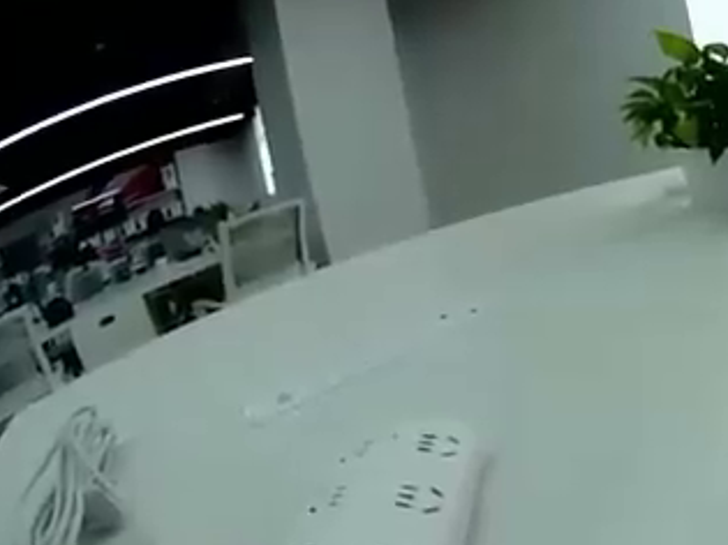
Between the point at (717, 356) and the point at (169, 165), what's closest to the camera? Answer: The point at (717, 356)
Distance of the point at (384, 382) from the lens, in metres? A rough figure will do. Answer: 0.4 m
Which of these two is further from the camera: the point at (303, 162), the point at (424, 33)? Answer: The point at (424, 33)
How far from the camera would you say the point at (525, 63) is, in metres? A rough figure will do. Answer: 2.7 m
Depth to the point at (162, 248), please. Use metres. A rough figure will do. Answer: 2.8 m
Give an estimate of the distance between the point at (717, 356) and the point at (303, 162). Use metres. A rough figure will do. Answer: 2.8 m
